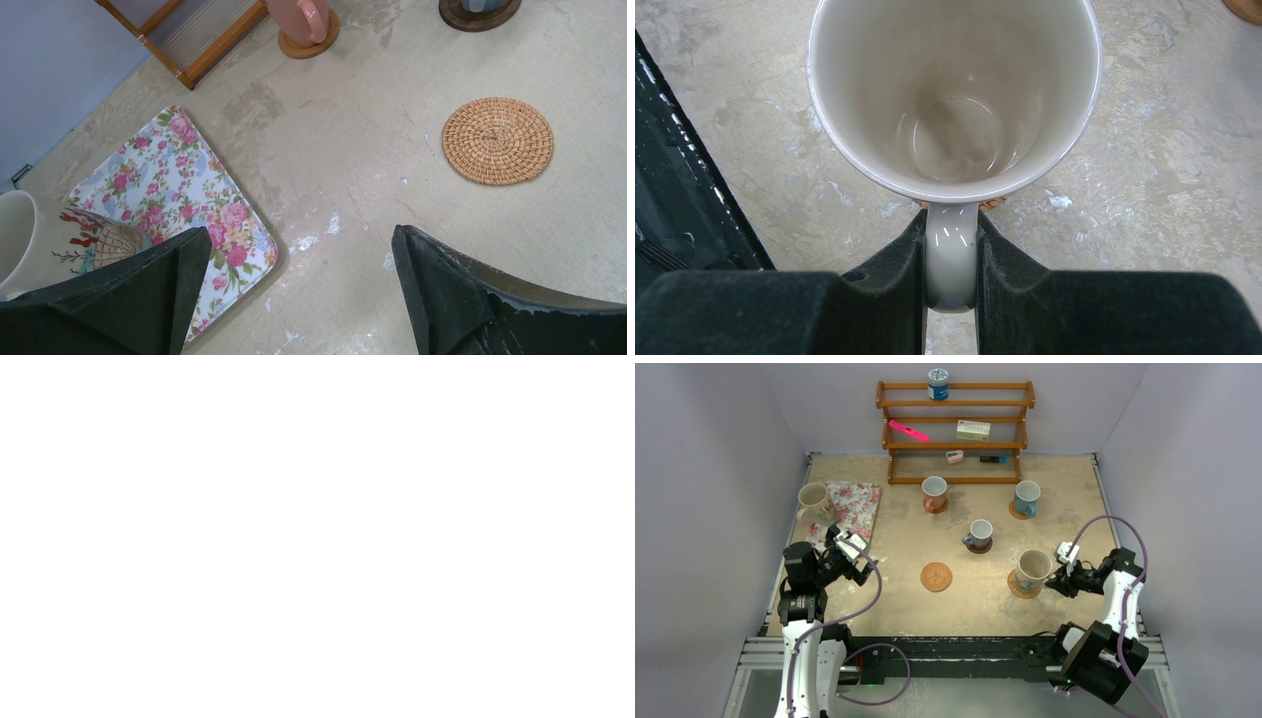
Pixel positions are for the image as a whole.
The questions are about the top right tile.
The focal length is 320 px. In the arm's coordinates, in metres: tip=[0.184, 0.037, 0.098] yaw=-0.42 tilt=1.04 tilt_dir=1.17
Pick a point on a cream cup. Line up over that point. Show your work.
Cream cup: pixel (953, 89)
Spot straight below the gripper: (951, 215)
Error right in the image ≈ -0.001 m
Error up in the image ≈ 0.086 m
Image right, in the arm's axes = (cos(yaw), sin(yaw)) = (cos(-0.42), sin(-0.42)) = (0.913, -0.408)
Image up, in the arm's axes = (-sin(yaw), cos(yaw)) = (0.408, 0.913)
Move = error right × image right + error up × image up = -0.001 × (0.913, -0.408) + 0.086 × (0.408, 0.913) = (0.034, 0.079) m
Goal = tip + move = (0.184, 0.037) + (0.034, 0.079) = (0.218, 0.116) m
Length of the move = √(0.034² + 0.079²) = 0.086 m
Lined up before the move (within 0.02 m)? 0.086 ≥ 0.02, so no
